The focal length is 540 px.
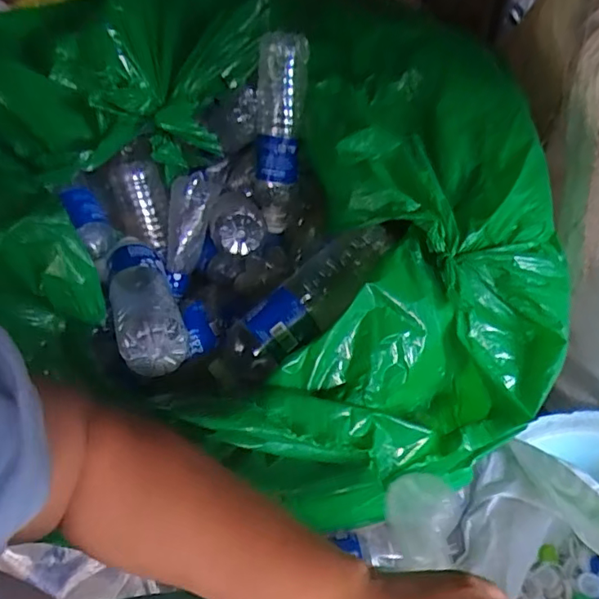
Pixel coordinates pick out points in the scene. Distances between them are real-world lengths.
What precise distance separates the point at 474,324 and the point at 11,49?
0.656 meters

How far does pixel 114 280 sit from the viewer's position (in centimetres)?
52.6

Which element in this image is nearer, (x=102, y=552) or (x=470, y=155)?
(x=102, y=552)

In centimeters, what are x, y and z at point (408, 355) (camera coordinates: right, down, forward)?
(9.0, 4.6, 44.3)

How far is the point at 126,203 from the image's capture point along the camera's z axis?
0.694m

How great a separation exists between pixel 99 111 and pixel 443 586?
0.582 meters

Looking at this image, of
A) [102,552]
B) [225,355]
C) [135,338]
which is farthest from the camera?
[225,355]

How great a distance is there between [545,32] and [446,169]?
0.250 meters

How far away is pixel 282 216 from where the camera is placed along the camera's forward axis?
0.649 m

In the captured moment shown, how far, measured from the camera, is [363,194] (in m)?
0.504

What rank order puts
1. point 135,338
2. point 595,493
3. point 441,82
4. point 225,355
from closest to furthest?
point 135,338
point 225,355
point 441,82
point 595,493

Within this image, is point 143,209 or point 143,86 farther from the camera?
point 143,209

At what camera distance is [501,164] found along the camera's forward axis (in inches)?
20.66

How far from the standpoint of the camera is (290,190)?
2.054ft

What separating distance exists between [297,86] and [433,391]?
1.186ft

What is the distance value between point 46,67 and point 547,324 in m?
0.638

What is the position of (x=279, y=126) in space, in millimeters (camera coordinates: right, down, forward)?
(-23, -198, 616)

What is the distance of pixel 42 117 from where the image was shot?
624mm

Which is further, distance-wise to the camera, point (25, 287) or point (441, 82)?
point (441, 82)

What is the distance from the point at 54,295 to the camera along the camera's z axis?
49.0cm

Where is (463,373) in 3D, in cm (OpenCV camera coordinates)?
(16.7, 7.5, 54.3)

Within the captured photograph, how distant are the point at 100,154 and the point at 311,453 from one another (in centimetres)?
40.8

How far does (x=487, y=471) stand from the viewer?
29.97 inches
